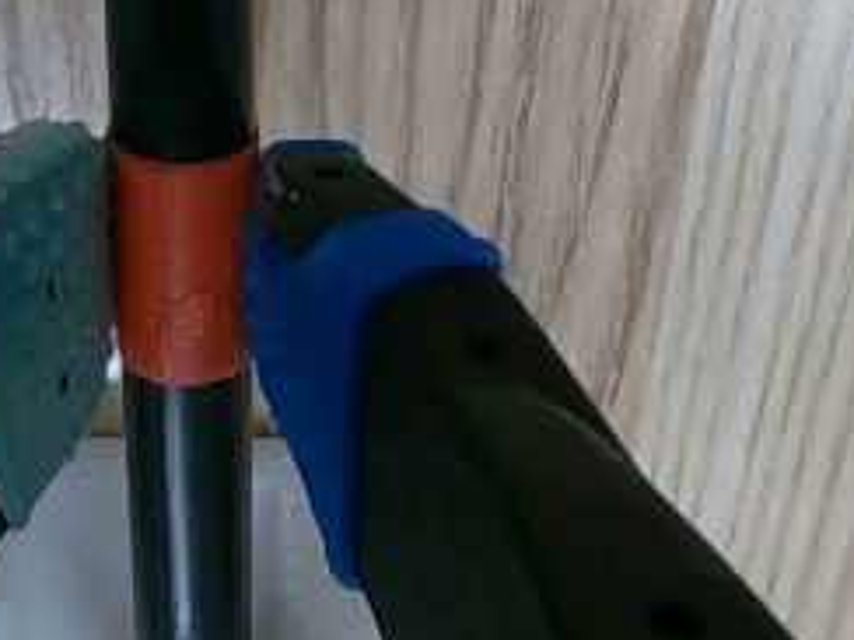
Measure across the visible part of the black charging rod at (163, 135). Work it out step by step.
True size ≈ 1.1 cm
Opposite edges: (106, 136), (253, 135)
Apparent size = √((253 − 106)² + (136 − 135)²) = 147 px
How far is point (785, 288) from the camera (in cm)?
14.7
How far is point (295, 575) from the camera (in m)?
0.146
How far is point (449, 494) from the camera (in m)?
0.078
